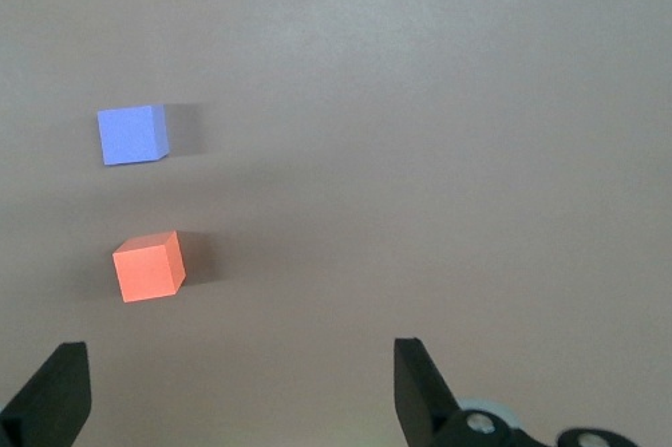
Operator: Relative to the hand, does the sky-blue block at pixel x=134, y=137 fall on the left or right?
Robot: left
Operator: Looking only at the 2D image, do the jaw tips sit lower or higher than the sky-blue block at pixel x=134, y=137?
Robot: lower
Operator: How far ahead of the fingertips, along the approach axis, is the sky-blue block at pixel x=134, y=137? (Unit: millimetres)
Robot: 415 mm
